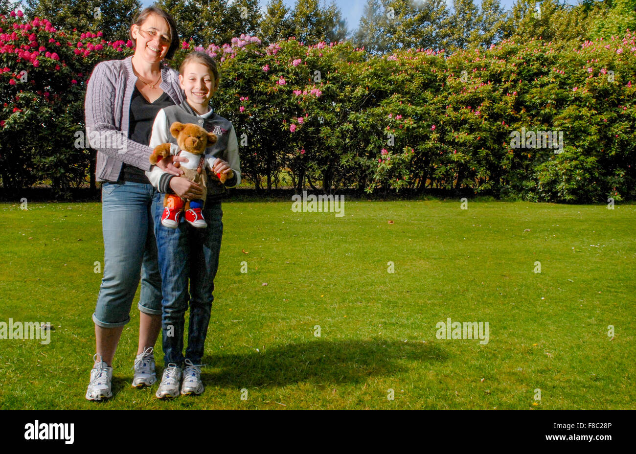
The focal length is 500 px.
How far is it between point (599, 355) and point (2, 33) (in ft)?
51.3

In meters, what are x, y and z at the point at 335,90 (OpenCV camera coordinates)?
(0.56, -4.28, 15.84)

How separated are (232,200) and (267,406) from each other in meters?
12.8

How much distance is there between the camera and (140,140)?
309cm

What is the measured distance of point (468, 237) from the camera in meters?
9.34

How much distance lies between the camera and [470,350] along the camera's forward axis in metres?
4.24

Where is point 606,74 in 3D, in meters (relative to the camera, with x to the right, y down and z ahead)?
(8.78, -4.65, 15.36)

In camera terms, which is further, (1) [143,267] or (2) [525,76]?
(2) [525,76]

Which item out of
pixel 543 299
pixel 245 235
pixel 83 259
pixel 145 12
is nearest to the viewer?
pixel 145 12

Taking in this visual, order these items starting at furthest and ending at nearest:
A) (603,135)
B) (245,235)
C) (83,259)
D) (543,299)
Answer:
1. (603,135)
2. (245,235)
3. (83,259)
4. (543,299)

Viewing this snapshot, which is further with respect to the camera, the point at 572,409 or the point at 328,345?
the point at 328,345

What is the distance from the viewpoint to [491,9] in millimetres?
38531

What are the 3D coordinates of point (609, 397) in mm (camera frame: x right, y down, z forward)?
(1962, 1152, 3398)

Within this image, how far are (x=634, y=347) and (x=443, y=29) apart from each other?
38.5m

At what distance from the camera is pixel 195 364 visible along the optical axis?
330 cm

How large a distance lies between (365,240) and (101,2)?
2784cm

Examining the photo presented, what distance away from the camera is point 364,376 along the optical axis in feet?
12.0

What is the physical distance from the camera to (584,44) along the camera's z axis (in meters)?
17.0

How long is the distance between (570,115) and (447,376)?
1414 cm

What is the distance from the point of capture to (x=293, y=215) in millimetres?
12062

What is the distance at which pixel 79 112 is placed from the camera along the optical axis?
13.8 meters

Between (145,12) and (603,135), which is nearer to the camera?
(145,12)

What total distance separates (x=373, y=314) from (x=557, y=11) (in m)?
38.0
